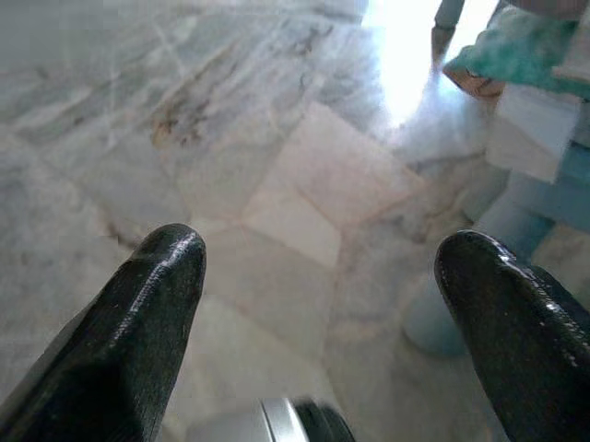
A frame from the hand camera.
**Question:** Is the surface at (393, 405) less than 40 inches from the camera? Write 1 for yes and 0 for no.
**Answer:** 1

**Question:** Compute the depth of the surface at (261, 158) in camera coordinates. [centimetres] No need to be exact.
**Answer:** 76 centimetres or so.

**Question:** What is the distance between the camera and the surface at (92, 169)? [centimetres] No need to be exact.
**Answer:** Approximately 74 centimetres.

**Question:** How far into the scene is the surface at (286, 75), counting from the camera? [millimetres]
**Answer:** 978 millimetres.

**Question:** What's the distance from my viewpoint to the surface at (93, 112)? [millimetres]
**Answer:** Estimated at 849 millimetres.

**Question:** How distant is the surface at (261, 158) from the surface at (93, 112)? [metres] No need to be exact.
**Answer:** Approximately 0.42 metres.

